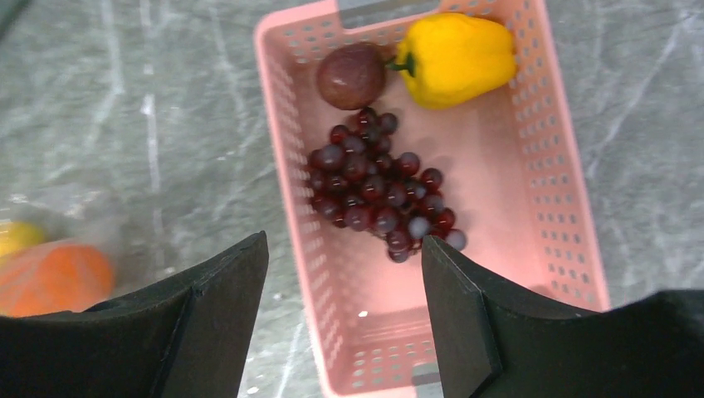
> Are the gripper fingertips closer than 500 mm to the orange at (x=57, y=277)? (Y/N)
Y
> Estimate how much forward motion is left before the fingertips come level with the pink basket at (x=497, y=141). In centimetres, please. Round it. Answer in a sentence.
Depth-wise, along the approach, the pink basket at (x=497, y=141) lies in front of the fingers by 17 cm.
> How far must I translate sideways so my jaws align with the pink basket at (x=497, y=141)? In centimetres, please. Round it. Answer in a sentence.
Compared with the fingertips, the pink basket at (x=497, y=141) sits off to the side by 13 cm right.
